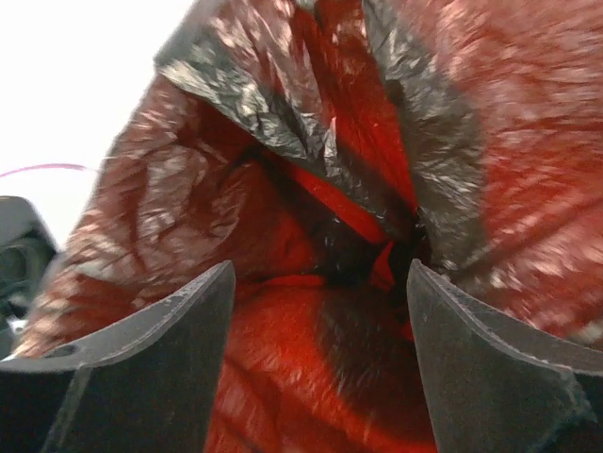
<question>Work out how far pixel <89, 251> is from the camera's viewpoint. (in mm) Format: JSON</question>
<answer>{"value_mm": 233}</answer>
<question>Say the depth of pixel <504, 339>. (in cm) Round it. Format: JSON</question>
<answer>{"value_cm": 8}</answer>
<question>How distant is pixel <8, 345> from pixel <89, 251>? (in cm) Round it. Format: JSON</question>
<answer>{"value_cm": 17}</answer>
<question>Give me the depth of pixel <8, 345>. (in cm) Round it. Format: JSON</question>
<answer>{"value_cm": 33}</answer>
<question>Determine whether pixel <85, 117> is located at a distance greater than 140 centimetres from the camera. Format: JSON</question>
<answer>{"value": false}</answer>
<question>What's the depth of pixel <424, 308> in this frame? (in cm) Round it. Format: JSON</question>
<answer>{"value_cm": 12}</answer>
